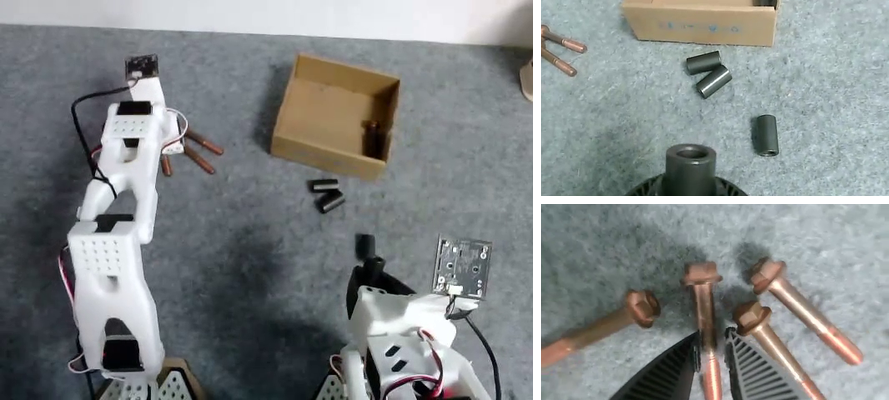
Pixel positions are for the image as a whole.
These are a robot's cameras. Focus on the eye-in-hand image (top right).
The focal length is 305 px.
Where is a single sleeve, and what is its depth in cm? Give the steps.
Location: (766, 135)
Endpoints: (764, 115), (767, 156)
Size in pixels = sqrt((767 - 764)^2 + (156 - 115)^2) = 41 px
True size: about 3.6 cm
Distance = focal length * true size / size in pixels = 305 * 3.6 / 41 = 26.8 cm
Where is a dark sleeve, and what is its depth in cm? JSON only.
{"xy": [690, 167], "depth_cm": 11.1}
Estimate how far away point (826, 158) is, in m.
0.26
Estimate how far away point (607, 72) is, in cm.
34.5
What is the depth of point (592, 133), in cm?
31.8
